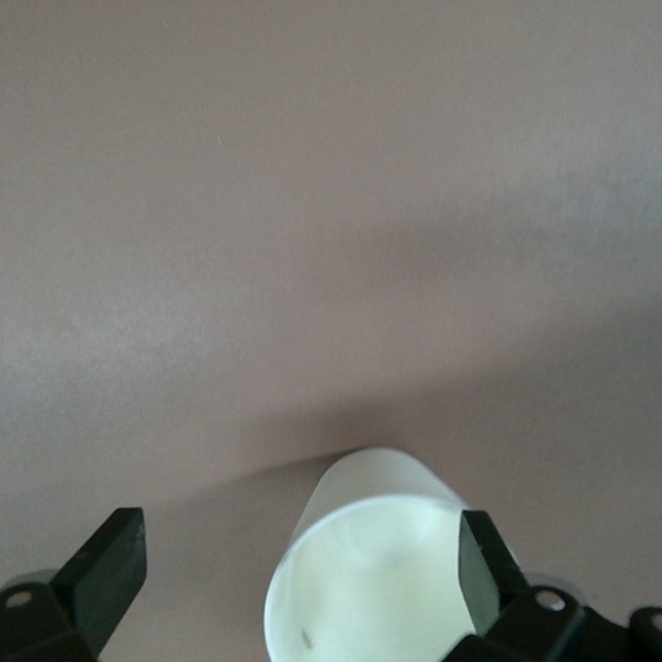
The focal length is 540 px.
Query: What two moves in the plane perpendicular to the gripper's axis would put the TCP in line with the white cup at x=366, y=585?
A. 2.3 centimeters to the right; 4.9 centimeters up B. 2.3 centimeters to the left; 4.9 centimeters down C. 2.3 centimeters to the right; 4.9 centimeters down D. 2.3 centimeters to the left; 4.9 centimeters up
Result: C. 2.3 centimeters to the right; 4.9 centimeters down
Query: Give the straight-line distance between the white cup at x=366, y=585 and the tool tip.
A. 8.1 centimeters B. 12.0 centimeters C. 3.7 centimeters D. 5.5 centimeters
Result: A. 8.1 centimeters
